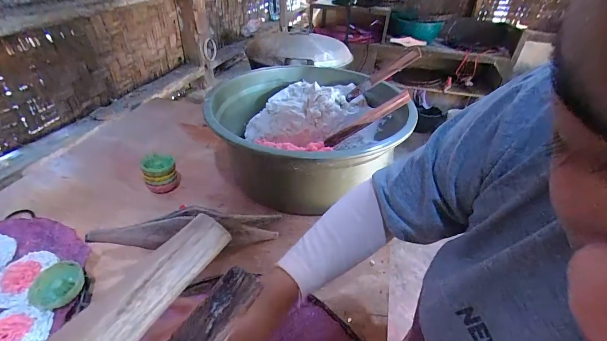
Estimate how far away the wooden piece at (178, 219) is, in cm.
48.8
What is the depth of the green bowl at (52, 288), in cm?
39.9
